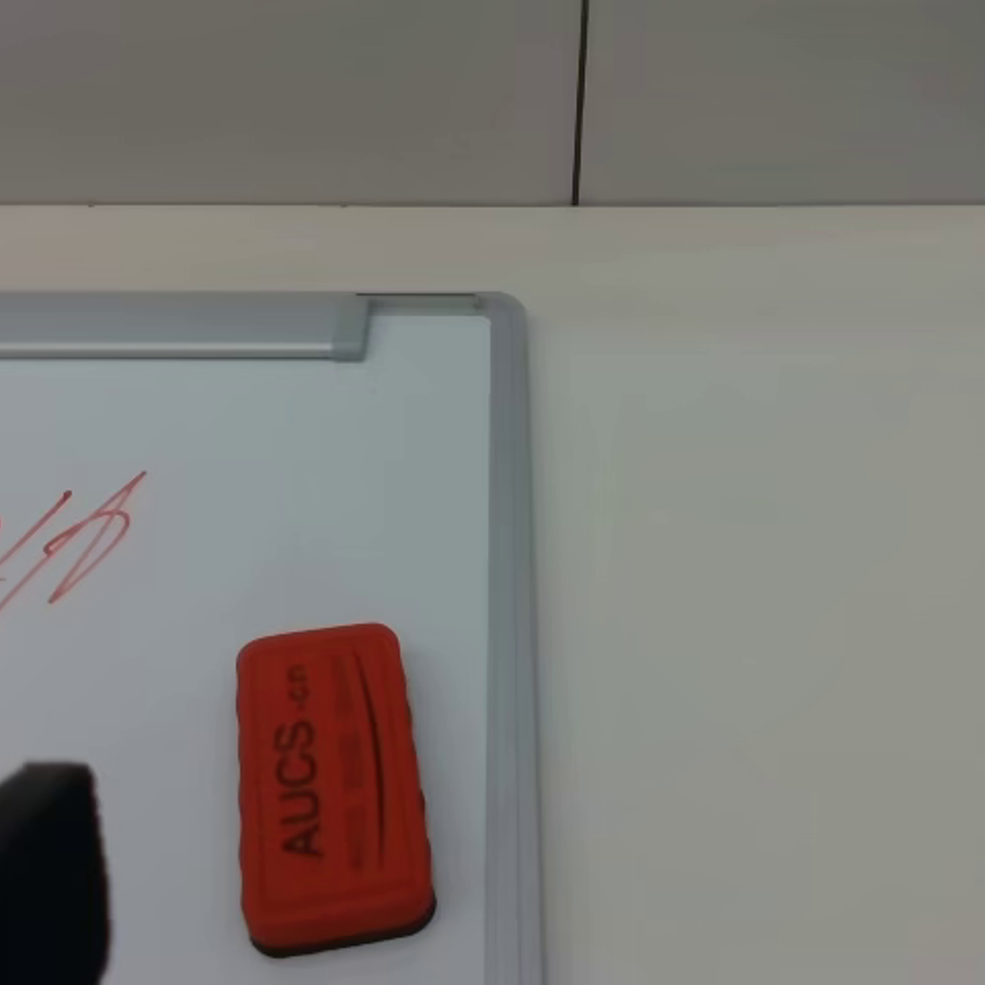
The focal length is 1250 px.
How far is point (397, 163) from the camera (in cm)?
62.0
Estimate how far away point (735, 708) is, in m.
0.436
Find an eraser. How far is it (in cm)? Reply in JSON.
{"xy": [333, 791], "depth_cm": 37.9}
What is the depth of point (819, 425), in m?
0.534
